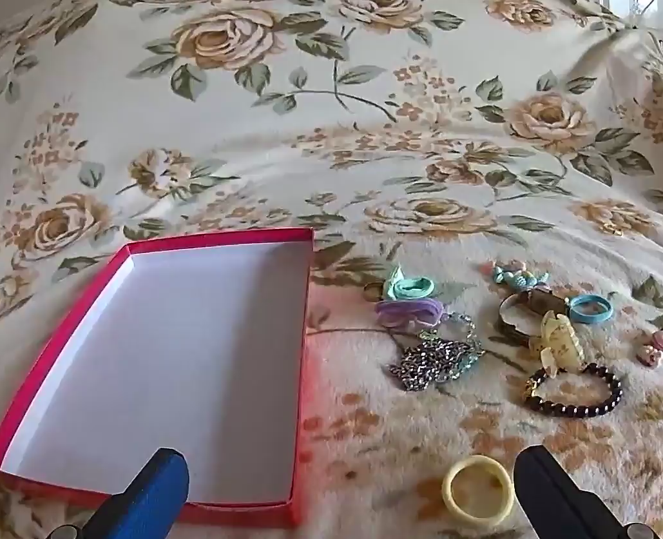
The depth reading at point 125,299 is 35.4 centimetres.
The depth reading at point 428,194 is 49.9 centimetres.
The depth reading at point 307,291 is 33.7 centimetres.
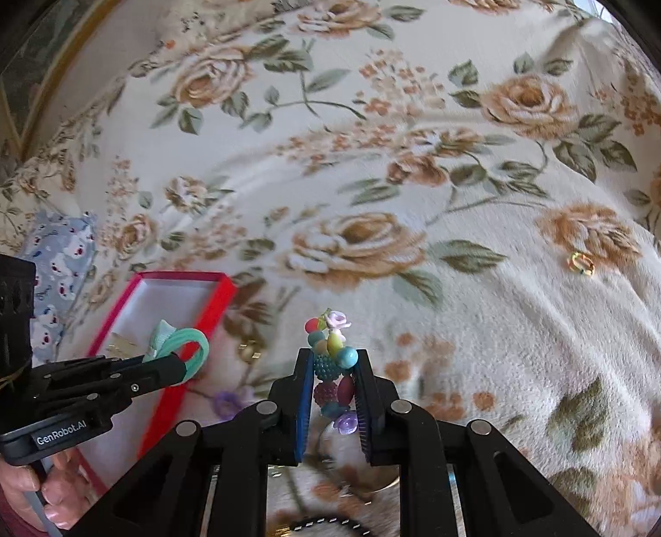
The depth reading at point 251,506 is 3.8 centimetres.
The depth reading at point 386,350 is 18.2 centimetres.
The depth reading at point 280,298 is 25.6 centimetres.
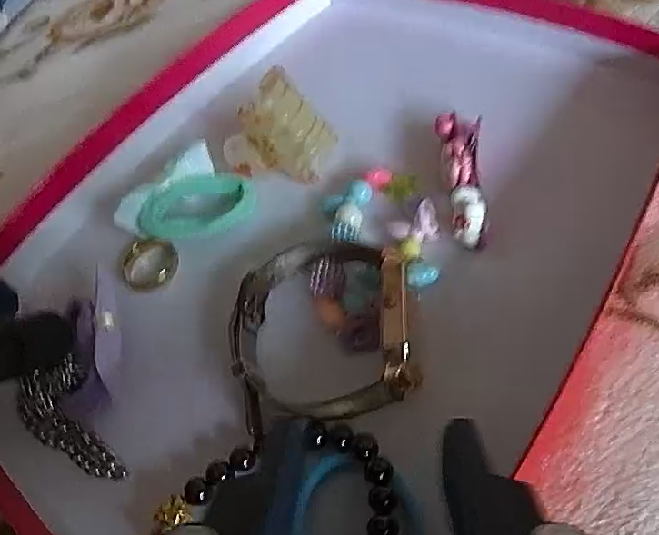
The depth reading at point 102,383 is 16.4 centimetres.
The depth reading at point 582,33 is 22.1 centimetres.
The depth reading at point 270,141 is 20.7 centimetres.
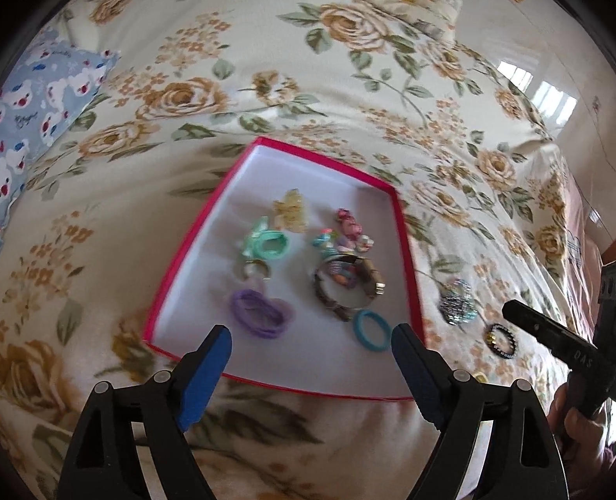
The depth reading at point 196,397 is 6.5 centimetres.
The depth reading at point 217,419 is 13.5 centimetres.
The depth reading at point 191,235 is 17.7 centimetres.
